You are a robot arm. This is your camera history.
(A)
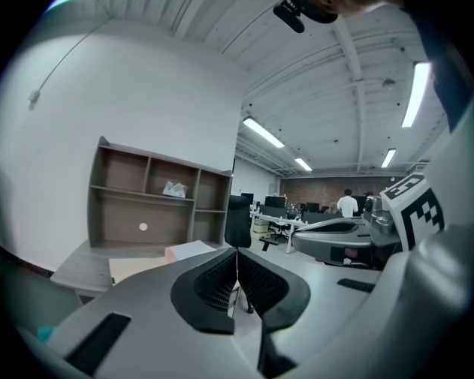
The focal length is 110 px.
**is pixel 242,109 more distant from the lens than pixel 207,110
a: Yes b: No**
a

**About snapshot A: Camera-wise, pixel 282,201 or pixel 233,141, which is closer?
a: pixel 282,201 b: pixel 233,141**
b

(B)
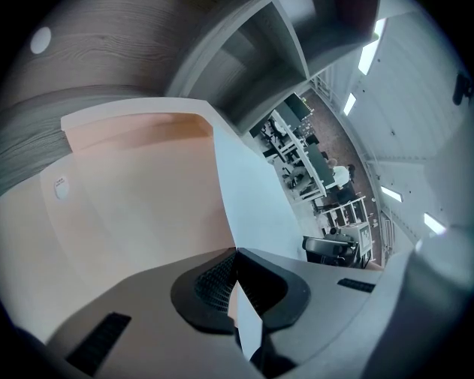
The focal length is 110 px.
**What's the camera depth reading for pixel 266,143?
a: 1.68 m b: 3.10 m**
b

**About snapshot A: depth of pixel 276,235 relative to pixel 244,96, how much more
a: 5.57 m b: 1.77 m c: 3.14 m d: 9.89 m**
b

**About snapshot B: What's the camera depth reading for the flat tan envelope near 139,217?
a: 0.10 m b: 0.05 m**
a

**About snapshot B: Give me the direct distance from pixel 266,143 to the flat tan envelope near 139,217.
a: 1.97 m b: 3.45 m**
b

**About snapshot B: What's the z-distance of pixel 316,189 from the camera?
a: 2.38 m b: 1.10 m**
a

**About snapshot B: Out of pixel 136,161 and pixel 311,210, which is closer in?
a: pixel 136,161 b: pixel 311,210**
a

